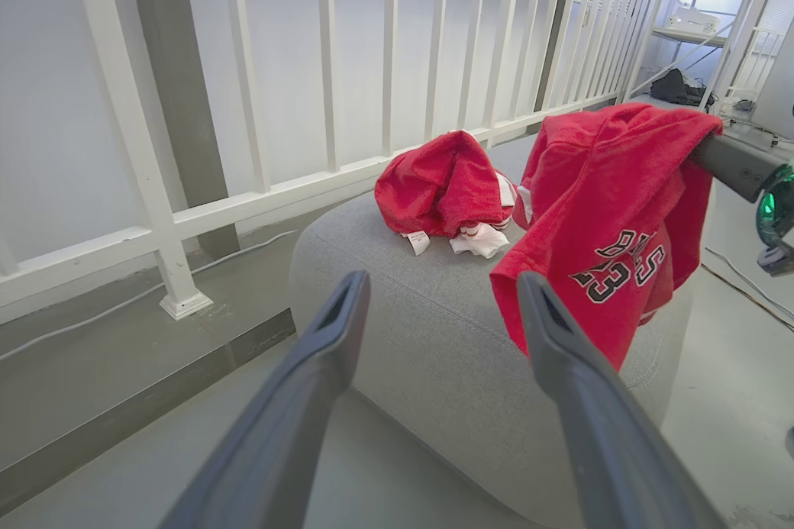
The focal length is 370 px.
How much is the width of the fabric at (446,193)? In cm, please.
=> Somewhere near 16.7 cm.
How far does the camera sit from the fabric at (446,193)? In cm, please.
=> The camera is 48.2 cm from the fabric at (446,193).
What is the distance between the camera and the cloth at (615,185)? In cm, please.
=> The camera is 22.4 cm from the cloth at (615,185).
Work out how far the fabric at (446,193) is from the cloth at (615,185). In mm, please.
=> About 277 mm, straight-line.
